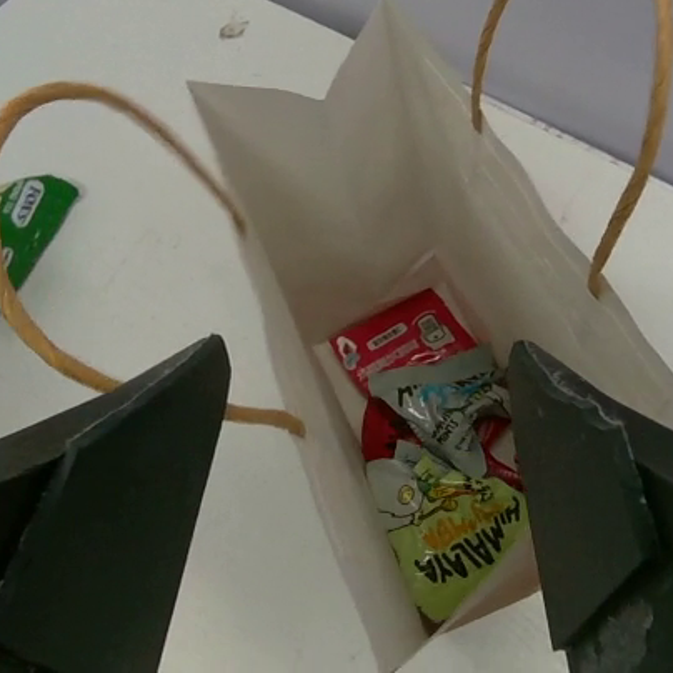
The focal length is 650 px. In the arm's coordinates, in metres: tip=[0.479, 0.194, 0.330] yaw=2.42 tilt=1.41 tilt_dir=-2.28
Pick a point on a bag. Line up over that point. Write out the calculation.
Bag: pixel (378, 190)
Spot straight below the gripper: (437, 539)
Offset right in the picture ≈ -0.017 m
Offset up in the picture ≈ 0.150 m
Picture right, in the arm's axes = (cos(yaw), sin(yaw)) = (cos(2.42), sin(2.42)) = (-0.751, 0.661)
Picture up, in the arm's axes = (-sin(yaw), cos(yaw)) = (-0.661, -0.751)
Move = offset right × picture right + offset up × picture up = -0.017 × (-0.751, 0.661) + 0.150 × (-0.661, -0.751) = (-0.086, -0.124) m
Target = tip + move = (0.479, 0.194) + (-0.086, -0.124) = (0.393, 0.070) m
Distance to move = √((-0.086)² + (-0.124)²) = 0.151 m
Lined up before the move (within 0.02 m)? 0.151 ≥ 0.02, so no
